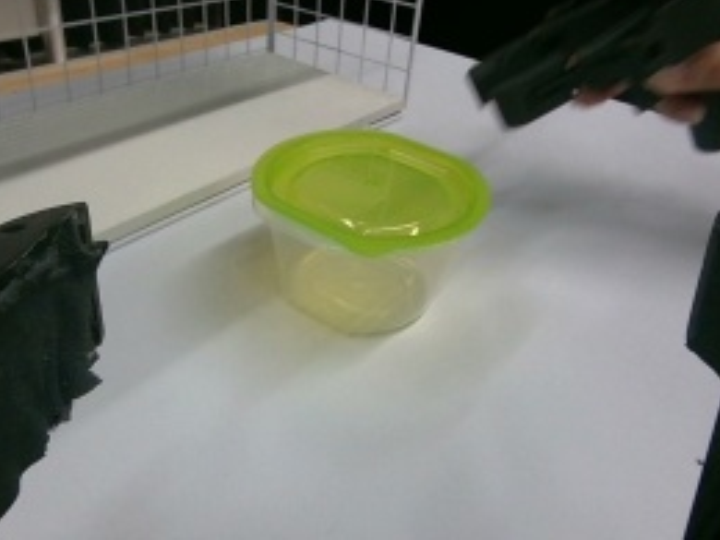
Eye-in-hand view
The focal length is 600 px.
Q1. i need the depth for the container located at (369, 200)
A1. 11.5 inches

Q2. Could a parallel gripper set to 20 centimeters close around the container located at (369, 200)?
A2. Yes

